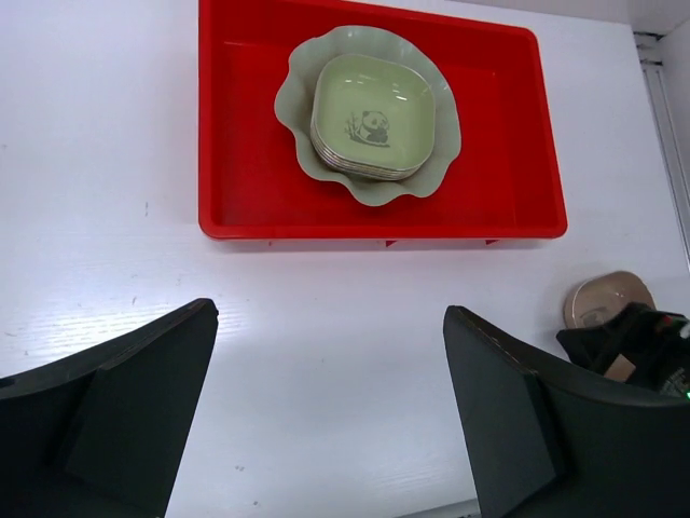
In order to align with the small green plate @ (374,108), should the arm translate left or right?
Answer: Right
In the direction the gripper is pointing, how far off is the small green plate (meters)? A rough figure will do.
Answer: Around 0.40 meters
